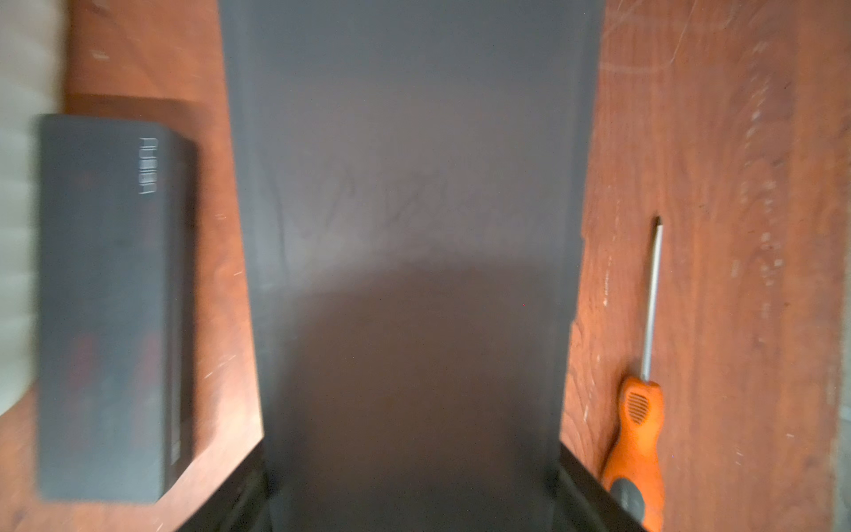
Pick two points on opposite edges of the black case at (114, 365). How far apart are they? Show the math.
Real size ≈ 19.1 cm
Edges: (113, 500), (117, 119)
Size in pixels = sqrt((117 - 113)^2 + (500 - 119)^2) = 381 px
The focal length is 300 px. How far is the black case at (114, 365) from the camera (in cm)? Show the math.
Depth = focal length * real size / size in pixels = 300 * 19.1 / 381 = 15.0 cm
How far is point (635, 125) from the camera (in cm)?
19.4
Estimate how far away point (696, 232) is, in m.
0.20
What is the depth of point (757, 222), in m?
0.21
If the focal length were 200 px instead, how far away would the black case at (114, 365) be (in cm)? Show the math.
Depth = focal length * real size / size in pixels = 200 * 19.1 / 381 = 10.0 cm
